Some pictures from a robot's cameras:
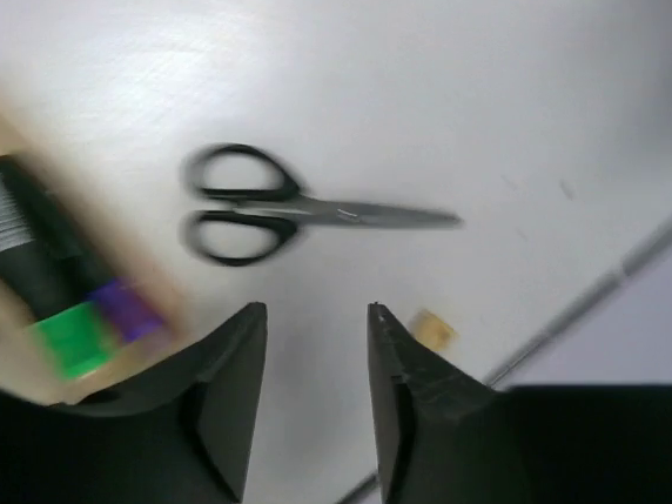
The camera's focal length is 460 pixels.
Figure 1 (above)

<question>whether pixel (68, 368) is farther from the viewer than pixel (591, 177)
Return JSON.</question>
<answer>{"value": false}</answer>
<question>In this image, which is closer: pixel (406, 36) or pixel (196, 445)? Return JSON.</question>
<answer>{"value": "pixel (196, 445)"}</answer>
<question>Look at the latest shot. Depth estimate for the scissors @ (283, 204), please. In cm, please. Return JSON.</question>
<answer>{"value_cm": 25.4}</answer>
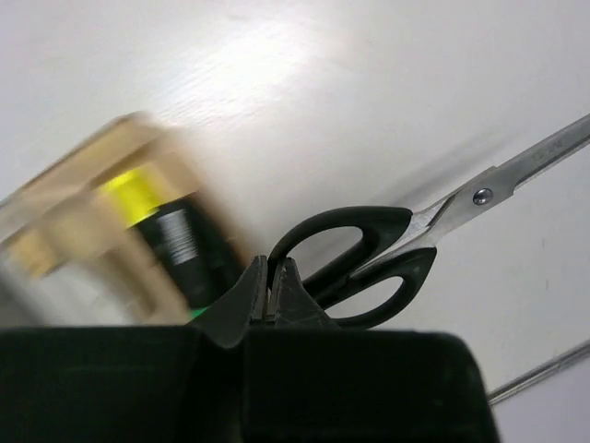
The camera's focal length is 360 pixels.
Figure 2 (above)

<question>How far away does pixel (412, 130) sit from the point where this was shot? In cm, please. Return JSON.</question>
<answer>{"value_cm": 25.5}</answer>
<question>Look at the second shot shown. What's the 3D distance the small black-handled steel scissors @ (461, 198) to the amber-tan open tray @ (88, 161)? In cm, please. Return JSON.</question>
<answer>{"value_cm": 20.7}</answer>
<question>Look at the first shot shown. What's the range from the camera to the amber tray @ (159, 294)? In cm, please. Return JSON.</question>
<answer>{"value_cm": 24.8}</answer>
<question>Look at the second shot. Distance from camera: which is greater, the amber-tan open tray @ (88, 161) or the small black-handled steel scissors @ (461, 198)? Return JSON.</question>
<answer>{"value": "amber-tan open tray"}</answer>
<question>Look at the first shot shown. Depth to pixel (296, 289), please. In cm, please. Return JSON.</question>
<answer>{"value_cm": 26.6}</answer>
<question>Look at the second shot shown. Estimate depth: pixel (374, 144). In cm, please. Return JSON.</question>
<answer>{"value_cm": 25.6}</answer>
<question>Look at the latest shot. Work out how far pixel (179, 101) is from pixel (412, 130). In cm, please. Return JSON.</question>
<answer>{"value_cm": 16.3}</answer>
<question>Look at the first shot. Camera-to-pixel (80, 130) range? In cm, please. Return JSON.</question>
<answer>{"value_cm": 22.9}</answer>
